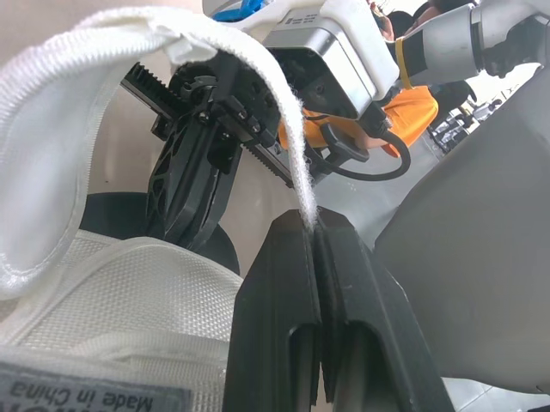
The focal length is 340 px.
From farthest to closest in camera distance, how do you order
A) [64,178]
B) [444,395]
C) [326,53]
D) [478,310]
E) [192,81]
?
[478,310] > [192,81] > [326,53] > [64,178] > [444,395]

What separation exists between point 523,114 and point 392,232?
14.5 centimetres

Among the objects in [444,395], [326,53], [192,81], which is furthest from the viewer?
[192,81]

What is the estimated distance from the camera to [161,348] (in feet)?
0.29

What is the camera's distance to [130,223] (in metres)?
0.15

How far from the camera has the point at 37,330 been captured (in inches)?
3.43

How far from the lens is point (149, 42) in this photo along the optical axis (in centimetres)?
6.3

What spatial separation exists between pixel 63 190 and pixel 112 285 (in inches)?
1.29

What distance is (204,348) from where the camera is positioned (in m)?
0.09

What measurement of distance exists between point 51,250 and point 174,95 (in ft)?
0.31

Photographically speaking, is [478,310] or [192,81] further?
[478,310]

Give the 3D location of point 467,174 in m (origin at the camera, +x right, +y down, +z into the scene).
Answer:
(0.152, -0.024, 0.270)

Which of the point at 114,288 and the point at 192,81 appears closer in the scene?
the point at 114,288

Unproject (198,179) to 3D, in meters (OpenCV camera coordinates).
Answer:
(-0.032, -0.011, 0.142)

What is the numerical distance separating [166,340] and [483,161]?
0.860ft

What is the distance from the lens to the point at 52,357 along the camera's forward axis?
0.234ft

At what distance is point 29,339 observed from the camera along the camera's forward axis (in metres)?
0.09

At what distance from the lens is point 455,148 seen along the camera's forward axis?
0.29 m

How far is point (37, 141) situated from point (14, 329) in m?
0.05

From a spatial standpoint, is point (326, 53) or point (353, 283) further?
point (326, 53)

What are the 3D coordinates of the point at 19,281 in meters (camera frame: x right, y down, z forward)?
(-0.065, 0.020, 0.085)

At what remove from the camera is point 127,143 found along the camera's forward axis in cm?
20.5

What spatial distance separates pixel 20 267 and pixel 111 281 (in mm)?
26
